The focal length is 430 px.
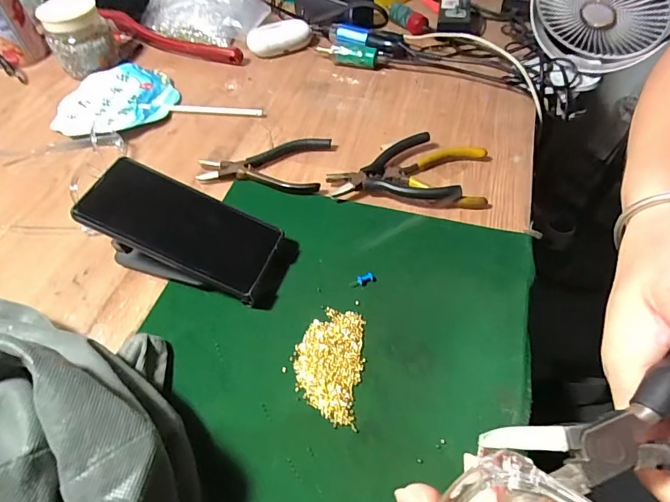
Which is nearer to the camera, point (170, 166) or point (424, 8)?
point (170, 166)

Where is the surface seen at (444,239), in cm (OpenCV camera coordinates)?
(10.4, -1.1, 40.3)

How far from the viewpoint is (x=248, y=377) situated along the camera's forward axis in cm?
33.2

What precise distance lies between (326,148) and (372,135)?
0.187ft

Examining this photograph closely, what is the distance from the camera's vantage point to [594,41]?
516 millimetres

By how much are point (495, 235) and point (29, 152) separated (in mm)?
538

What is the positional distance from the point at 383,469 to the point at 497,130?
38.5 cm

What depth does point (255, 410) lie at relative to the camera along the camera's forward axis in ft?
1.042

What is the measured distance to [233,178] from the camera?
18.17 inches

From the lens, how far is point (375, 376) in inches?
12.80

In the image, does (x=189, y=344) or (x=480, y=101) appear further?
(x=480, y=101)

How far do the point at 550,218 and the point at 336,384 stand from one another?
1.105m

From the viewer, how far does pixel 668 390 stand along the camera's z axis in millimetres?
142

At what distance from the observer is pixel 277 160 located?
47.5 cm

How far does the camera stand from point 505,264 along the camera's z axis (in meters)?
0.380

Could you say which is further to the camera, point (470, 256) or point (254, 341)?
point (470, 256)

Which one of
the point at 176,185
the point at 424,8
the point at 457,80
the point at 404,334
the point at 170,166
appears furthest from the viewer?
the point at 424,8

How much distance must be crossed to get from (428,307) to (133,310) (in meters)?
0.257

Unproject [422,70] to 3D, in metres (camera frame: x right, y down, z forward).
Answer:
(0.116, -0.240, 0.564)

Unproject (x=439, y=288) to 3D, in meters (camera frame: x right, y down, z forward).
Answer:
(0.091, 0.032, 0.370)

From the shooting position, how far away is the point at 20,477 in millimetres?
216

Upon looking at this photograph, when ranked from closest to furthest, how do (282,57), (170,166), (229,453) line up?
(229,453) → (170,166) → (282,57)

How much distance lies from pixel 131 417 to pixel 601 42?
0.619 metres
